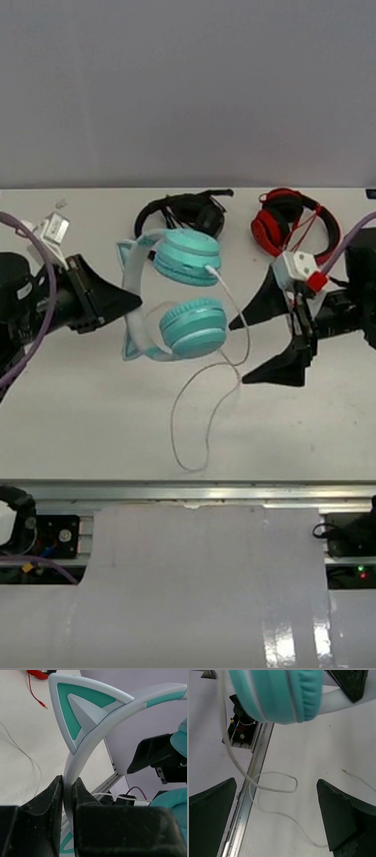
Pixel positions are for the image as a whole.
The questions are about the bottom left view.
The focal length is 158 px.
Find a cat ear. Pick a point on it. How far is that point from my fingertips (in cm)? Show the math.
Where the fingertips would meet: at (69, 779), depth: about 14.9 cm
Cat ear: at (78, 704), depth: about 10.2 cm
Forward = object depth - fingertip depth = 10.2 - 14.9 = -4.7 cm
Right of the fingertips: about 0.7 cm
Down from the fingertips: about -5.4 cm
Total distance = sqrt(forward^2 + right^2 + down^2) = sqrt((-4.7)^2 + 0.7^2 + (-5.4)^2) = 7.2 cm
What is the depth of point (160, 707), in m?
0.667
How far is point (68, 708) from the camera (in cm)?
10.3
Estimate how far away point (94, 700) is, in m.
0.101
